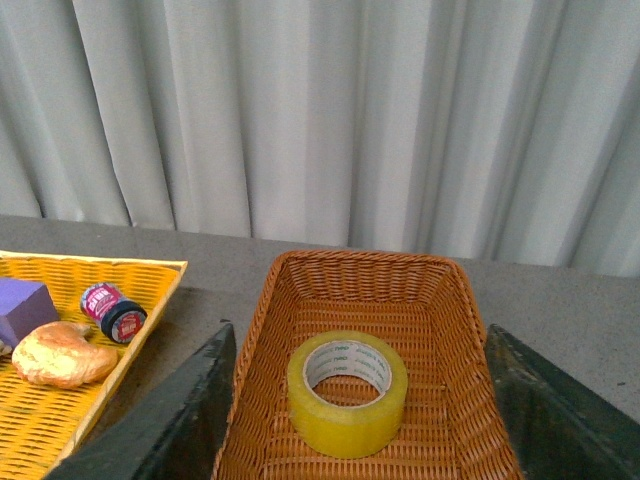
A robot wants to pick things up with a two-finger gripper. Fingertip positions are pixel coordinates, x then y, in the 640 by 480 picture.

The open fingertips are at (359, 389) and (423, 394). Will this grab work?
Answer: Yes

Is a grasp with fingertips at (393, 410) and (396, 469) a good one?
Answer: No

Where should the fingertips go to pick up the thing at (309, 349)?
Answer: [[278, 385], [320, 389]]

